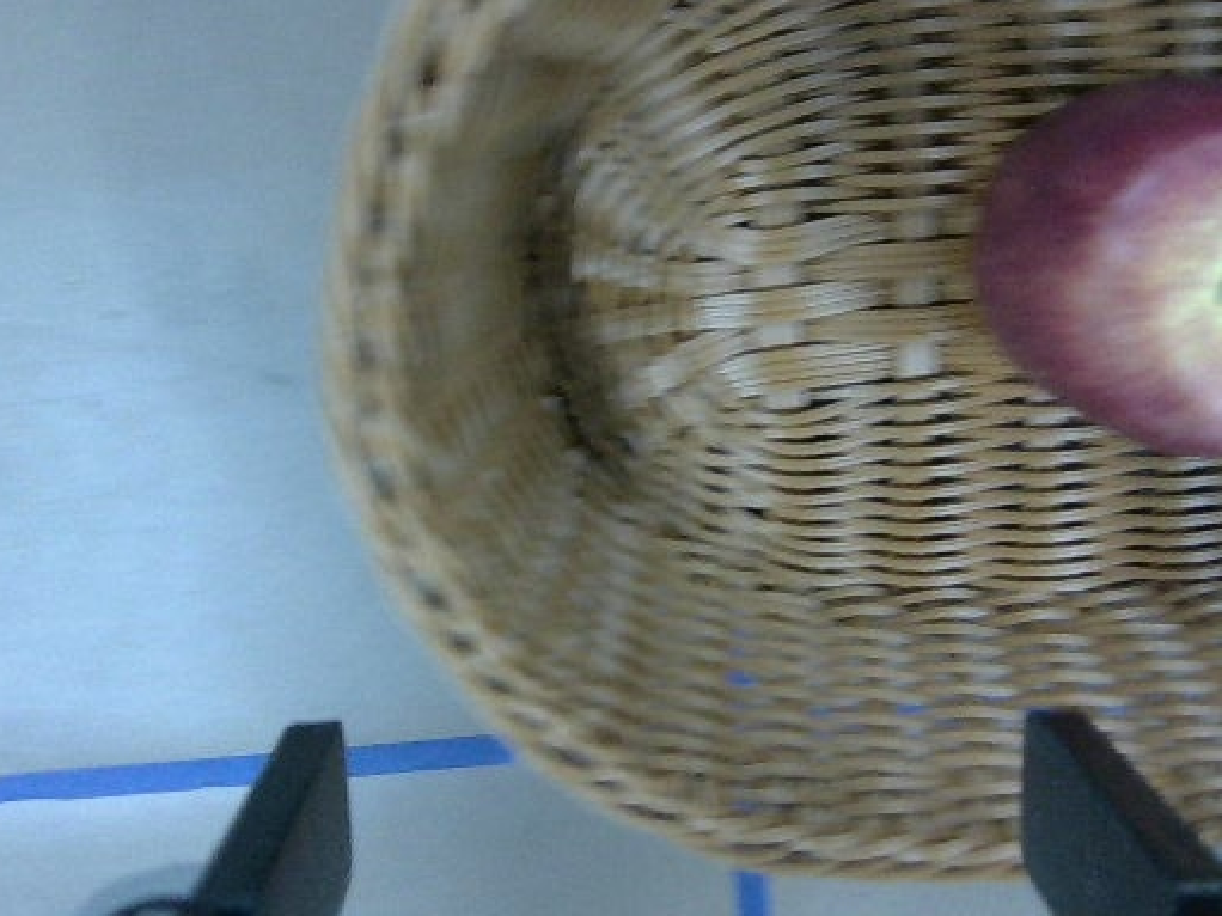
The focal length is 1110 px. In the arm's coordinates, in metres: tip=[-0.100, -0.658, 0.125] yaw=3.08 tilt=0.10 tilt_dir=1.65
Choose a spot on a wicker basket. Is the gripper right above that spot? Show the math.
Wicker basket: pixel (716, 491)
Going straight down, the gripper lands at: (636, 474)
Offset right in the picture ≈ 0.020 m
Offset up in the picture ≈ -0.005 m
Picture right, in the arm's axes = (cos(yaw), sin(yaw)) = (cos(3.08), sin(3.08)) = (-0.998, 0.062)
Picture up, in the arm's axes = (-sin(yaw), cos(yaw)) = (-0.062, -0.998)
Move = offset right × picture right + offset up × picture up = 0.020 × (-0.998, 0.062) + (-0.005) × (-0.062, -0.998) = (-0.020, 0.006) m
Target = tip + move = (-0.100, -0.658) + (-0.020, 0.006) = (-0.120, -0.652) m
Length of the move = √((-0.020)² + 0.006²) = 0.021 m
Lined up (within 0.02 m)? 0.021 ≥ 0.02, so no
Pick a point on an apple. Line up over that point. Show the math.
Apple: pixel (1168, 245)
Going straight down, the gripper lands at: (636, 474)
Offset right in the picture ≈ 0.092 m
Offset up in the picture ≈ 0.064 m
Picture right, in the arm's axes = (cos(yaw), sin(yaw)) = (cos(3.08), sin(3.08)) = (-0.998, 0.062)
Picture up, in the arm's axes = (-sin(yaw), cos(yaw)) = (-0.062, -0.998)
Move = offset right × picture right + offset up × picture up = 0.092 × (-0.998, 0.062) + 0.064 × (-0.062, -0.998) = (-0.096, -0.058) m
Target = tip + move = (-0.100, -0.658) + (-0.096, -0.058) = (-0.196, -0.716) m
Length of the move = √((-0.096)² + (-0.058)²) = 0.112 m
Lined up to begin with (within 0.02 m)? 0.112 ≥ 0.02, so no
